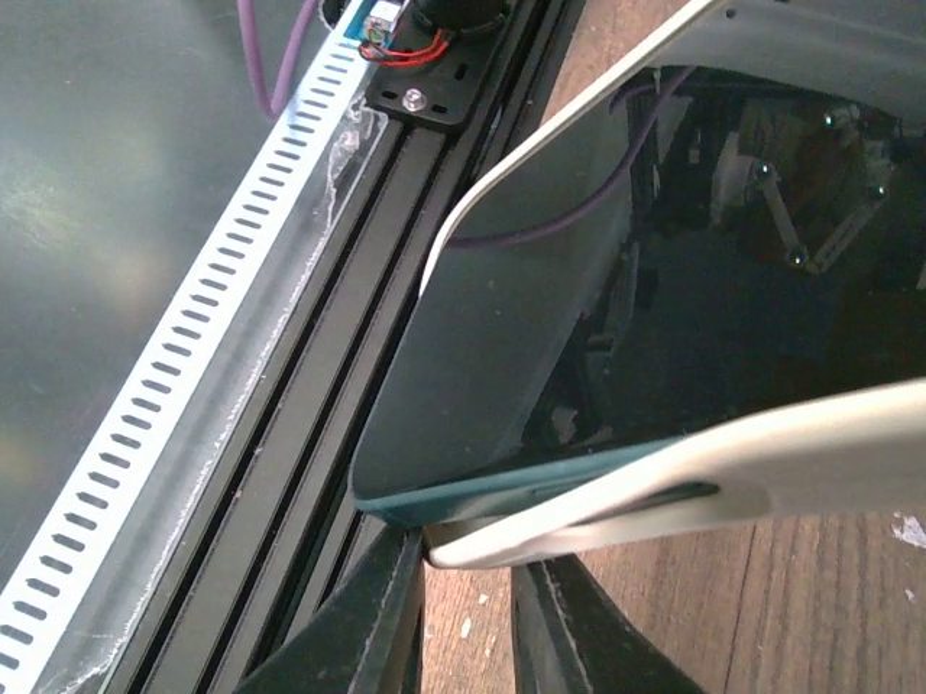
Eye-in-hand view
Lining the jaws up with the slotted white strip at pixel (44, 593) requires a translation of 21 cm left and 15 cm down.
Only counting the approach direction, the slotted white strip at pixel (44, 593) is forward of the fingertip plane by 12 cm.
